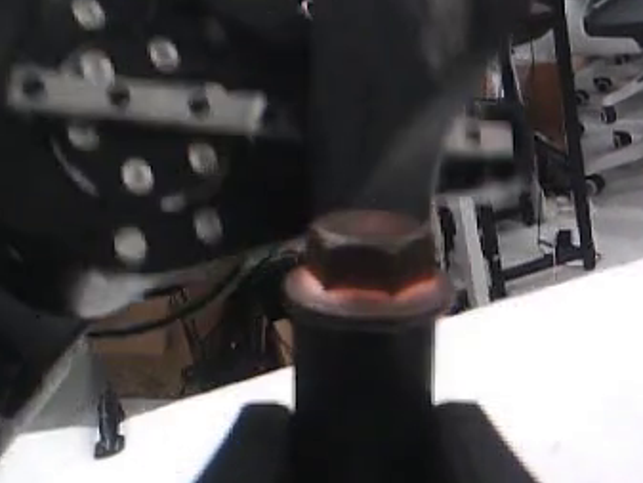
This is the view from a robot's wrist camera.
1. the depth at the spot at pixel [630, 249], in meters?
Depth: 2.392 meters.
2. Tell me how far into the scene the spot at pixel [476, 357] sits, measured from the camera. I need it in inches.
I'd estimate 28.3 inches.
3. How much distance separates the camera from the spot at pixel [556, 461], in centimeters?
I'd say 58.7 centimeters.
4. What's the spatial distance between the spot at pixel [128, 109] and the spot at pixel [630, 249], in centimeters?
About 236.1 centimeters.
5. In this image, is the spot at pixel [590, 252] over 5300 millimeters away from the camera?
nope
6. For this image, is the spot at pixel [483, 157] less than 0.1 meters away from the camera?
nope
